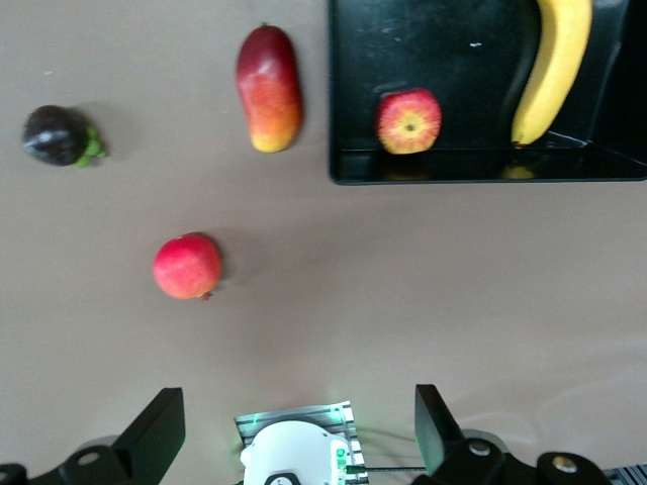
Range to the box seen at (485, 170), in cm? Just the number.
40
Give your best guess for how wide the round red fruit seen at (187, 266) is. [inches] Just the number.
3
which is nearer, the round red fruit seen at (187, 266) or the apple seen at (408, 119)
apple
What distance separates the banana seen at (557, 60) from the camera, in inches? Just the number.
15
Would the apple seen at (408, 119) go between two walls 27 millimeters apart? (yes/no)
No.
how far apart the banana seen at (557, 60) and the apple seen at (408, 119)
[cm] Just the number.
16
